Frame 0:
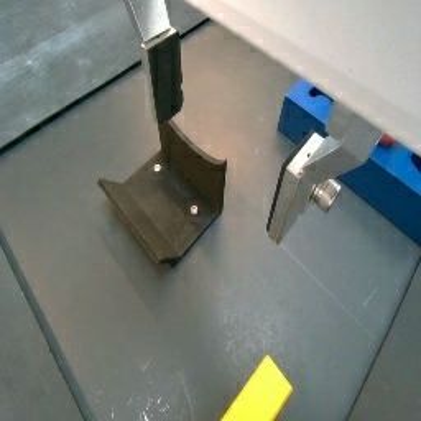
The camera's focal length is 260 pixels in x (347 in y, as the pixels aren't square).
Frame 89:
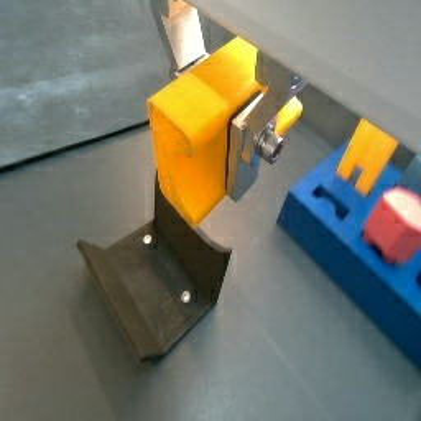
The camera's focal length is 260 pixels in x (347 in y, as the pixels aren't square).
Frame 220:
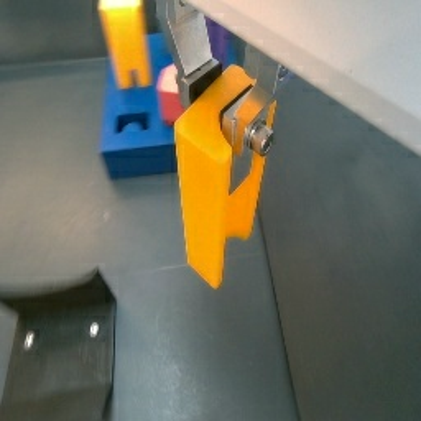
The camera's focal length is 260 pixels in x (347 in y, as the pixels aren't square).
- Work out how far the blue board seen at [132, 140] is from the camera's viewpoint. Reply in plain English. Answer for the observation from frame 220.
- The z-distance from the camera to the blue board seen at [132, 140] is 38.5 cm.
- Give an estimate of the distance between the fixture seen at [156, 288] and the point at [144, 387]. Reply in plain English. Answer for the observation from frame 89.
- The 3D distance between the fixture seen at [156, 288] and the point at [144, 387] comes to 7.8 cm.
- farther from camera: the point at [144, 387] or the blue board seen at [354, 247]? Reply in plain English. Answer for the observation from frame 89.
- In terms of distance to the camera, between the point at [144, 387] and the blue board seen at [354, 247] the larger belongs to the blue board seen at [354, 247].
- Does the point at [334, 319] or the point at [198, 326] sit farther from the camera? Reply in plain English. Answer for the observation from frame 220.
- Of the point at [334, 319] and the point at [198, 326], the more remote from the camera is the point at [198, 326].
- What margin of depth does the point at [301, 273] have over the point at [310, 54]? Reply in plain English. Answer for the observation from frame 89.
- From the camera, the point at [301, 273] is more distant than the point at [310, 54] by 28.0 cm.
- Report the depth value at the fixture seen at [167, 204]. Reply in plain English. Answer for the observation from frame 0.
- The distance from the camera to the fixture seen at [167, 204] comes out to 34.1 cm.
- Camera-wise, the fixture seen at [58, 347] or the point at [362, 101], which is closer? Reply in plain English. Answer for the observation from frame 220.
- In the comparison between the fixture seen at [58, 347] and the point at [362, 101], the closer to the camera is the point at [362, 101].
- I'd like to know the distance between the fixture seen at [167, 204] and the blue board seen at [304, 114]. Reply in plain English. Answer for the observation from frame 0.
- Measured point to point, the fixture seen at [167, 204] and the blue board seen at [304, 114] are 21.7 cm apart.
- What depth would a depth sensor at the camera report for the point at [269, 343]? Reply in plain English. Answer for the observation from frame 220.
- From the lens, the point at [269, 343] is about 31.6 cm away.
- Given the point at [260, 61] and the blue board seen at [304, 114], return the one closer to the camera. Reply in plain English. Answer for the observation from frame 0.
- In the depth comparison of the point at [260, 61] and the blue board seen at [304, 114], the closer one is the blue board seen at [304, 114].
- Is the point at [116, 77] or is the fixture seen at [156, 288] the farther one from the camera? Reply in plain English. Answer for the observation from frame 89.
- Seen from the camera, of the point at [116, 77] and the fixture seen at [156, 288] the further one is the point at [116, 77].
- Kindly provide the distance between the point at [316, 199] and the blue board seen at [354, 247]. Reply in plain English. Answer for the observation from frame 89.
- The distance from the point at [316, 199] to the blue board seen at [354, 247] is 6.9 cm.
